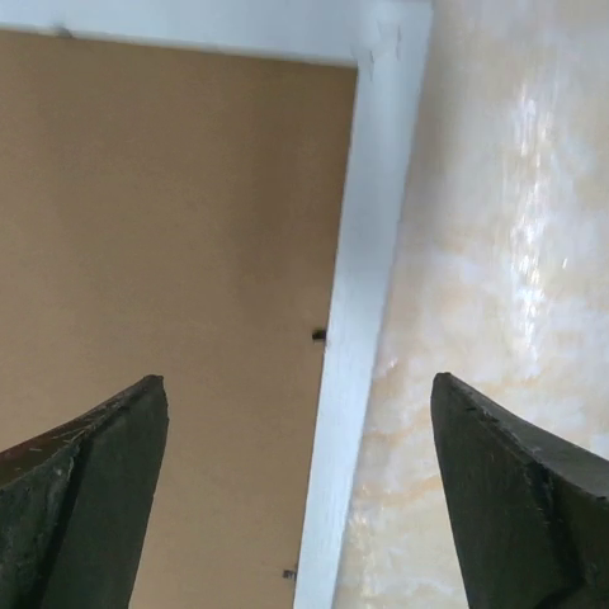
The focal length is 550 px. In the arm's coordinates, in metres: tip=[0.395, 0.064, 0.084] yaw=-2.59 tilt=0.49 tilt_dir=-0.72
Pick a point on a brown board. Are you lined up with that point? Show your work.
Brown board: pixel (60, 197)
Where the gripper would land: (329, 292)
Error right in the picture ≈ -0.101 m
Error up in the picture ≈ 0.035 m
Picture right, in the arm's axes = (cos(yaw), sin(yaw)) = (cos(-2.59), sin(-2.59)) = (-0.852, -0.524)
Picture up, in the arm's axes = (-sin(yaw), cos(yaw)) = (0.524, -0.852)
Move = error right × picture right + error up × picture up = -0.101 × (-0.852, -0.524) + 0.035 × (0.524, -0.852) = (0.104, 0.023) m
New position = tip + move = (0.395, 0.064) + (0.104, 0.023) = (0.499, 0.087) m
Distance to move = √(0.104² + 0.023²) = 0.107 m
Lined up (within 0.02 m)? 0.107 ≥ 0.02, so no
